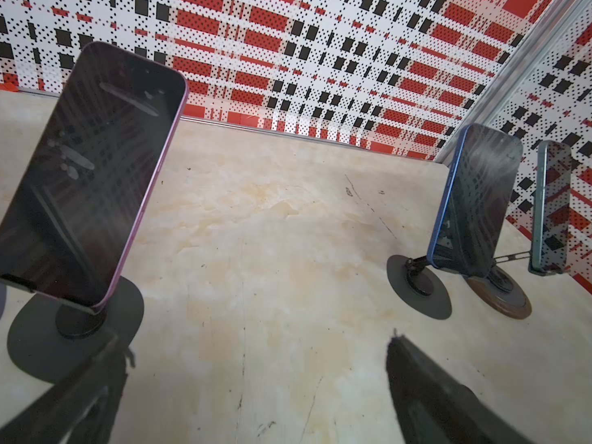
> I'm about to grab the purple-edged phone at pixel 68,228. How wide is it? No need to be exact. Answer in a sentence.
The purple-edged phone at pixel 68,228 is approximately 72 mm in width.
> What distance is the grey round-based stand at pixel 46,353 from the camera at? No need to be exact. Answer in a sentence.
The range from the camera to the grey round-based stand at pixel 46,353 is 188 mm.
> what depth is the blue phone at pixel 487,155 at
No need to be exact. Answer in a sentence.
The camera's distance to the blue phone at pixel 487,155 comes out to 291 mm.
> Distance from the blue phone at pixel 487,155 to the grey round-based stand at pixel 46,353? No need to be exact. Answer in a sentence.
Going straight from the grey round-based stand at pixel 46,353 to the blue phone at pixel 487,155 covers 427 mm.
